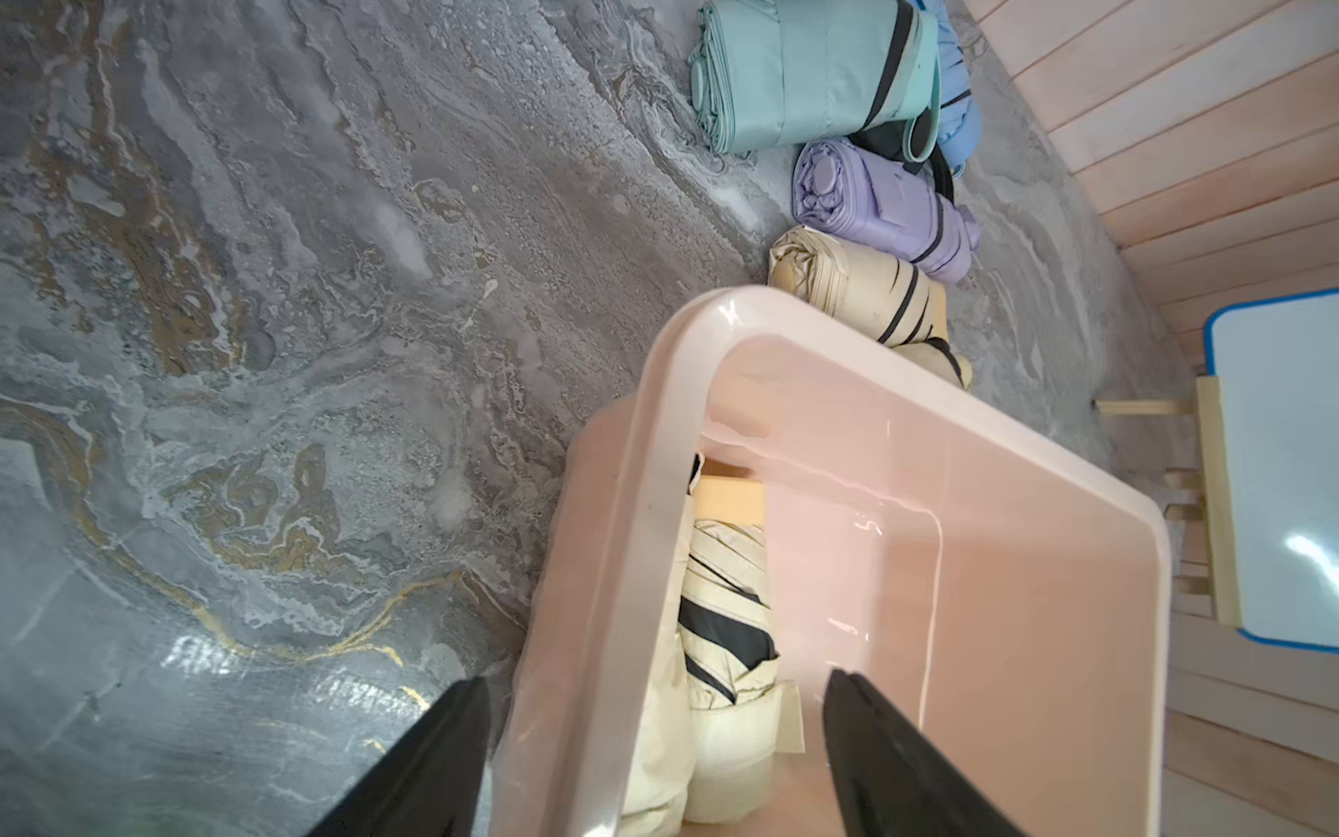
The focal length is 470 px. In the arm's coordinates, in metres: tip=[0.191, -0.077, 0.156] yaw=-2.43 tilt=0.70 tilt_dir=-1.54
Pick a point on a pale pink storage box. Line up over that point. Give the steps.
Pale pink storage box: pixel (969, 562)
Going straight down, the gripper lands at: (642, 678)
Offset right in the image ≈ 0.253 m
Offset up in the image ≈ -0.016 m (measured in the arm's xy plane; from this camera angle, the point appears above the landing spot)
Image right, in the arm's axes = (cos(yaw), sin(yaw)) = (cos(-2.43), sin(-2.43)) = (-0.757, -0.653)
Image up, in the arm's axes = (-sin(yaw), cos(yaw)) = (0.653, -0.757)
Move = offset right × image right + offset up × image up = 0.253 × (-0.757, -0.653) + (-0.016) × (0.653, -0.757) = (-0.202, -0.153) m
Target = tip + move = (0.191, -0.077) + (-0.202, -0.153) = (-0.011, -0.230) m
Length of the move = √((-0.202)² + (-0.153)²) = 0.253 m
Lined up before moving (within 0.02 m)? 0.253 ≥ 0.02, so no
